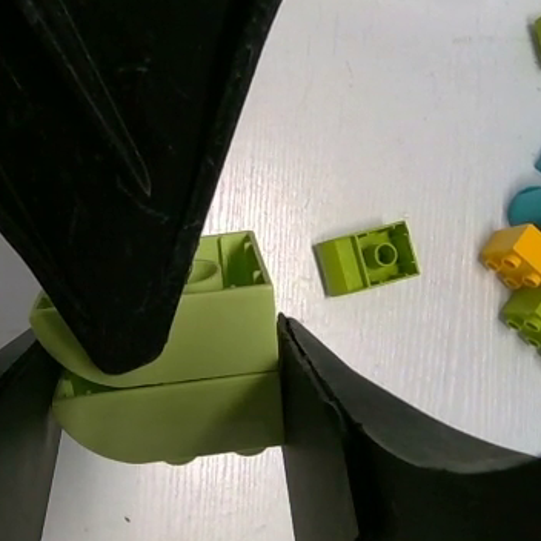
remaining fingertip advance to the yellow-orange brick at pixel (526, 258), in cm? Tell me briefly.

About 13.3 cm along the axis.

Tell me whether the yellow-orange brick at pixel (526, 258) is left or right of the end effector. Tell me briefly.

Should be right.

